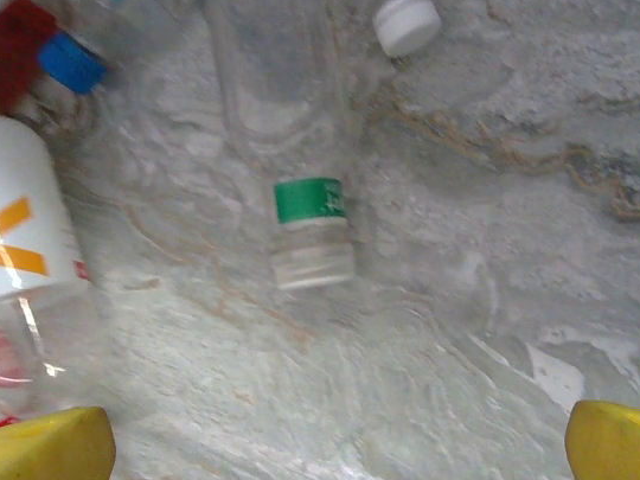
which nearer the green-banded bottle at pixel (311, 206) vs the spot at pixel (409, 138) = The green-banded bottle at pixel (311, 206)
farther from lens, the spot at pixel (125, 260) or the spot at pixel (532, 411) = The spot at pixel (125, 260)
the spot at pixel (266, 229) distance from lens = 10.5 inches
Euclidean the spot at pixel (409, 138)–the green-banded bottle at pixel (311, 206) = 3.0 inches
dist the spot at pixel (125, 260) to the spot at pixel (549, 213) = 9.6 inches
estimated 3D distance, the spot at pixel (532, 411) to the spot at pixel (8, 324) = 11.1 inches
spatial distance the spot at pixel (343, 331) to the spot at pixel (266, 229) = 2.9 inches
